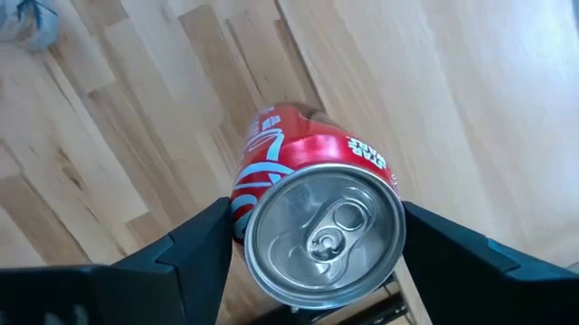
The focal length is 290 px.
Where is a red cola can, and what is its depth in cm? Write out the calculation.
Location: (318, 211)
Edge pixels: (234, 189), (405, 232)
Size in pixels = √((405 − 234)² + (232 − 189)²) = 176 px
Real size ≈ 5.8 cm
Depth = focal length × real size / size in pixels = 290 × 5.8 / 176 = 9.6 cm
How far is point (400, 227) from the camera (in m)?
0.093
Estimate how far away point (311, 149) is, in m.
0.092
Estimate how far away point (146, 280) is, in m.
0.051
